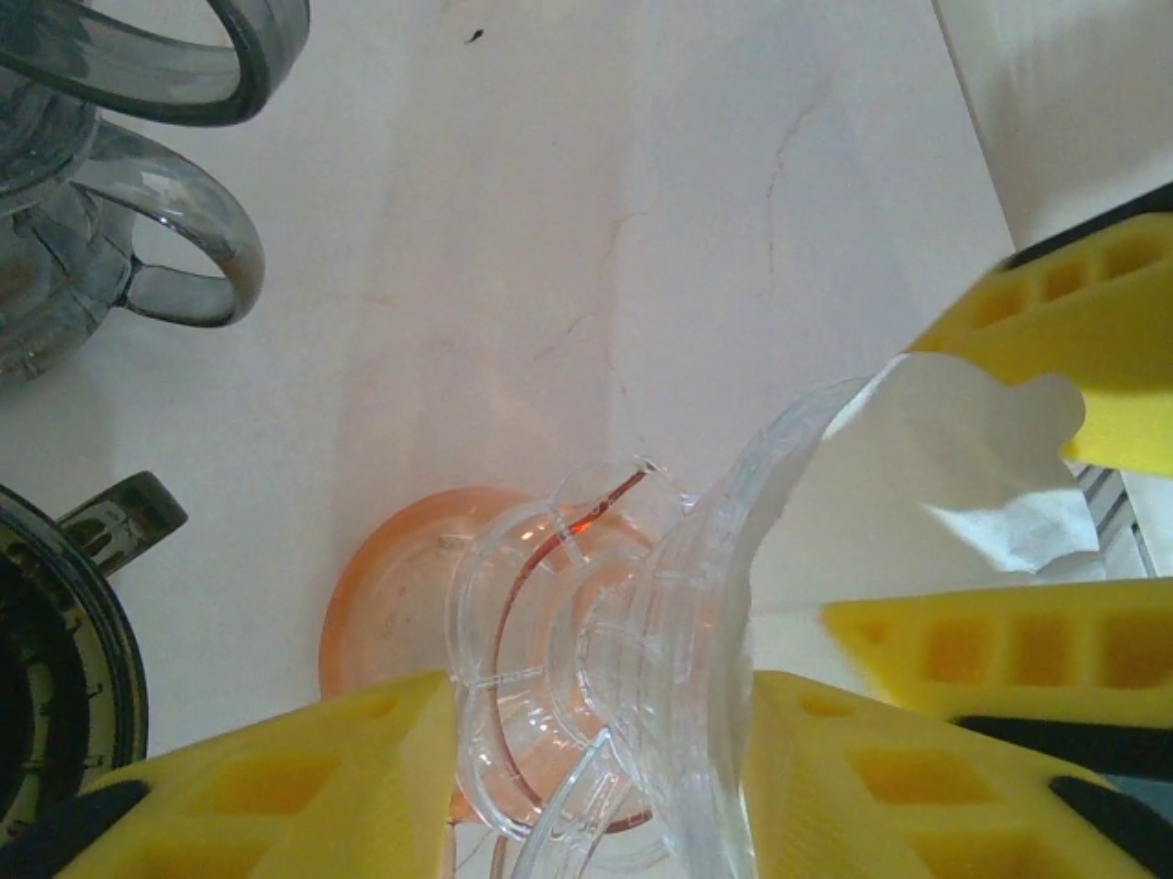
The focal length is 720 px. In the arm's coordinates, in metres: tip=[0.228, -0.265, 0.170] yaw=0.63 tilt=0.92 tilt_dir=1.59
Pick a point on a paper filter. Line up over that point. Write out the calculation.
Paper filter: pixel (953, 460)
Going straight down, the gripper lands at: (292, 666)
Gap right in the picture ≈ 0.070 m
Gap up in the picture ≈ 0.039 m
Picture right, in the arm's axes = (cos(yaw), sin(yaw)) = (cos(0.63), sin(0.63)) = (0.808, 0.589)
Picture up, in the arm's axes = (-sin(yaw), cos(yaw)) = (-0.589, 0.808)
Move = gap right × picture right + gap up × picture up = 0.070 × (0.808, 0.589) + 0.039 × (-0.589, 0.808) = (0.034, 0.073) m
Goal = tip + move = (0.228, -0.265) + (0.034, 0.073) = (0.262, -0.192) m
Length of the move = √(0.034² + 0.073²) = 0.081 m
Lined up before the move (within 0.02 m)? 0.081 ≥ 0.02, so no
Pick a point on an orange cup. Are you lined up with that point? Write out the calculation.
Orange cup: pixel (376, 607)
Going straight down, the gripper lands at: (292, 666)
Gap right in the picture ≈ 0.023 m
Gap up in the picture ≈ 0.018 m
Picture right, in the arm's axes = (cos(yaw), sin(yaw)) = (cos(0.63), sin(0.63)) = (0.808, 0.589)
Picture up, in the arm's axes = (-sin(yaw), cos(yaw)) = (-0.589, 0.808)
Move = gap right × picture right + gap up × picture up = 0.023 × (0.808, 0.589) + 0.018 × (-0.589, 0.808) = (0.008, 0.028) m
Goal = tip + move = (0.228, -0.265) + (0.008, 0.028) = (0.236, -0.237) m
Length of the move = √(0.008² + 0.028²) = 0.029 m
Lined up (within 0.02 m)? 0.029 ≥ 0.02, so no
